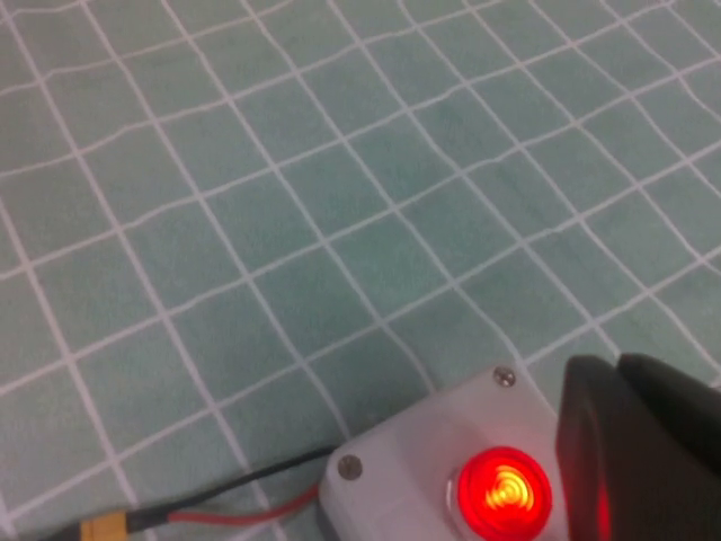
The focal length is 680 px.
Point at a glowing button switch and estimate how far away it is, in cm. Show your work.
Pixel: (504, 491)
Edge pixels: (456, 493), (551, 493)
Size in the image = 551 − 456 = 95 px
Actual size ≈ 2.5 cm
Distance = focal length × actual size ÷ size in the image = 680 × 2.5 ÷ 95 = 17.9 cm
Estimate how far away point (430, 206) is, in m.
0.319
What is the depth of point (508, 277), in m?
0.304
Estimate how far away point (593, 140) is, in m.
0.352
